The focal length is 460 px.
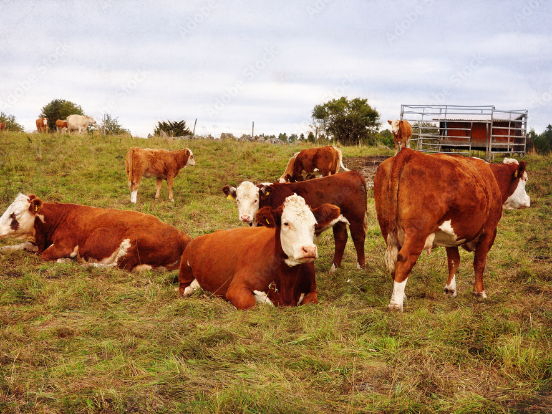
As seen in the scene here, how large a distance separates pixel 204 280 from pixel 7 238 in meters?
4.17

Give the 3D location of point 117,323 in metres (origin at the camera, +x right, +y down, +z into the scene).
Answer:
(-1.65, 1.22, 4.85)

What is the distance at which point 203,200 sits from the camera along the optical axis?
13659 millimetres

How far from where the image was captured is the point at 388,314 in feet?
16.3

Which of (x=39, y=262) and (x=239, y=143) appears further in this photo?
(x=239, y=143)

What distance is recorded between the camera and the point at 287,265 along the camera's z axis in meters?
5.33

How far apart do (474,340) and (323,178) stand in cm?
416

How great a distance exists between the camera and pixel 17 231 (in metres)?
7.79

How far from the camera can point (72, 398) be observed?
333cm

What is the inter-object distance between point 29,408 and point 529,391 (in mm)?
3629

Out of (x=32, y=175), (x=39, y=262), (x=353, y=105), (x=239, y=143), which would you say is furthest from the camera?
(x=353, y=105)

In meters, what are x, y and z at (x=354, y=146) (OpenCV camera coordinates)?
(3.86, -2.98, 22.78)

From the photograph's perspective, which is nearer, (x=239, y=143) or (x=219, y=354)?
(x=219, y=354)

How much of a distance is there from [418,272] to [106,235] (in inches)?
196

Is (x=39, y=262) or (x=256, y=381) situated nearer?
(x=256, y=381)

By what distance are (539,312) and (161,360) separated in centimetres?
400

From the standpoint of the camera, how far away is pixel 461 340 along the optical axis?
4.31m

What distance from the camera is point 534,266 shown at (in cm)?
728

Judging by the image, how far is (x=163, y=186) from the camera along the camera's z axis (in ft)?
51.0

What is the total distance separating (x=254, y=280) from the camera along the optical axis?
17.7 ft

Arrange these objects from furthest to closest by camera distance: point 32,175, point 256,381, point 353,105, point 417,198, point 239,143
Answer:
point 353,105
point 239,143
point 32,175
point 417,198
point 256,381

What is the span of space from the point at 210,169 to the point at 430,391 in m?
14.1

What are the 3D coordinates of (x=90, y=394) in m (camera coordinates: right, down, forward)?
(-1.35, 1.36, 3.38)
